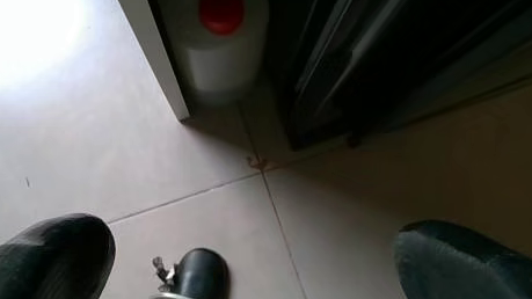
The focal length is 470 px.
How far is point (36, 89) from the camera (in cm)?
68.5
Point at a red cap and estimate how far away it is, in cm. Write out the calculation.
Position in the image: (213, 15)
Opposite edges: (198, 8), (243, 8)
Size in the image = 243 - 198 = 45 px
Real size: about 4.2 cm
Distance = focal length * real size / size in the image = 470 * 4.2 / 45 = 43.9 cm
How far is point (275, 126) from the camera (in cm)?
66.0
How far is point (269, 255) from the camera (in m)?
0.649
